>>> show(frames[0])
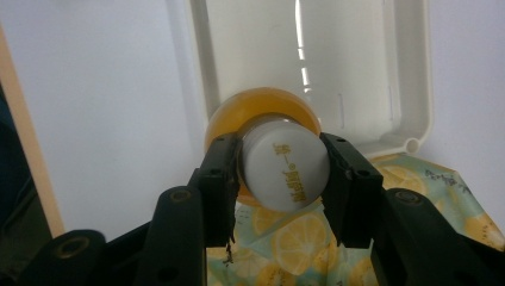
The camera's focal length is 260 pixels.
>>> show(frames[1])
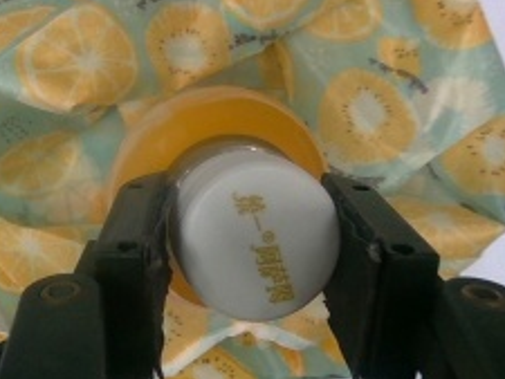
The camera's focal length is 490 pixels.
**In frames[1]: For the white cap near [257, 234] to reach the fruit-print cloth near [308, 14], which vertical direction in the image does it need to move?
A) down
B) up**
B)

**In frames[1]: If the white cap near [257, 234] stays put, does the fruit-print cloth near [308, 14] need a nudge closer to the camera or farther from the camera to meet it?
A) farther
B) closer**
B)

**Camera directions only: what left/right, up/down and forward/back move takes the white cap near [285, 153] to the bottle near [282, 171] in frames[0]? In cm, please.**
Left by 0.1 centimeters; down by 0.6 centimeters; forward by 0.0 centimeters.

